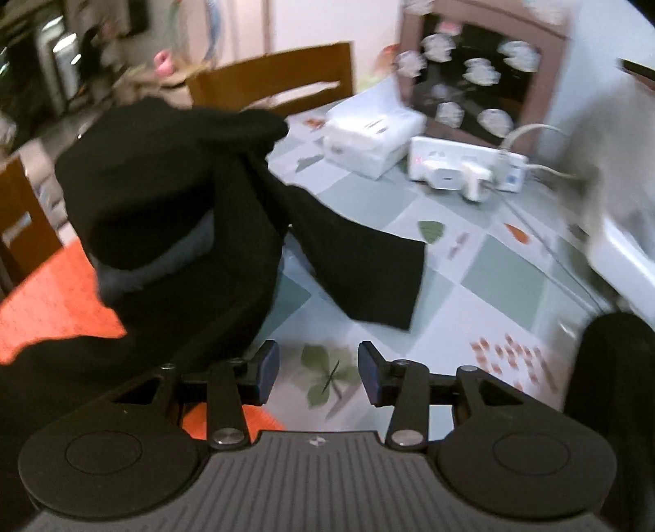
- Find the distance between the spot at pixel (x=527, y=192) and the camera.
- about 400 millimeters
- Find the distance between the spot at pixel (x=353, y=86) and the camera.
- about 653 millimeters
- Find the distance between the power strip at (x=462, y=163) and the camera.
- about 349 millimeters
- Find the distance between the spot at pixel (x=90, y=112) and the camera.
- about 3089 millimeters
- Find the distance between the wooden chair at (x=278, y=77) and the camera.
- about 527 millimeters
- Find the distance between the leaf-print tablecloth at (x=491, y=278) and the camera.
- about 291 millimeters
